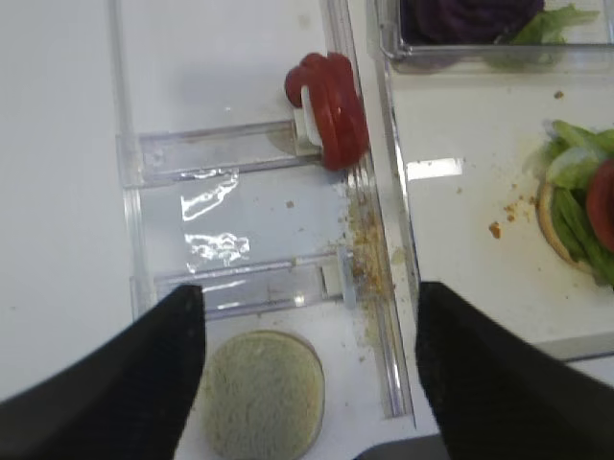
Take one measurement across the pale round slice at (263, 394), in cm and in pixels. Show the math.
Actual size ≈ 8.1 cm
Endpoints: (204, 394), (324, 394)
Size in the image = 324 - 204 = 120 px
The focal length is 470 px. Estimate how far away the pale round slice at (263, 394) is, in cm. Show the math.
Depth = focal length × actual size / size in the image = 470 × 8.1 / 120 = 31.7 cm
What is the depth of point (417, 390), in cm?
33.8
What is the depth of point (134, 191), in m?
0.347
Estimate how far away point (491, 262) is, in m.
0.349
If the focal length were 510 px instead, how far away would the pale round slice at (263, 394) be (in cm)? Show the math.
Depth = focal length × actual size / size in the image = 510 × 8.1 / 120 = 34.4 cm
